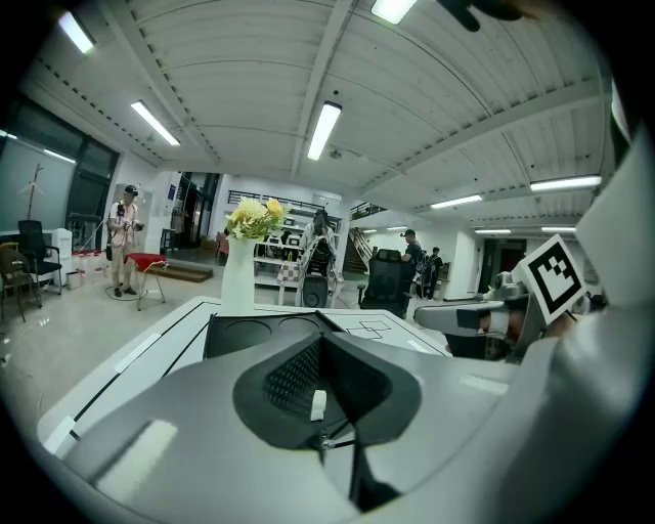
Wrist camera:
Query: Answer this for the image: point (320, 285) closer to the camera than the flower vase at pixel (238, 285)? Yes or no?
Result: No.
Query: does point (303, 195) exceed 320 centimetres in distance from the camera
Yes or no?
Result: Yes.
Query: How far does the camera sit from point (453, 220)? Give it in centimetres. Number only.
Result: 413.4
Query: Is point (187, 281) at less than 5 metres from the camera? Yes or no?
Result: Yes.
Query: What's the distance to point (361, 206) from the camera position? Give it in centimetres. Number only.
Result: 552.2
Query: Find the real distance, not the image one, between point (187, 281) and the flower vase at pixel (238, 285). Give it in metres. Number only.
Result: 3.394
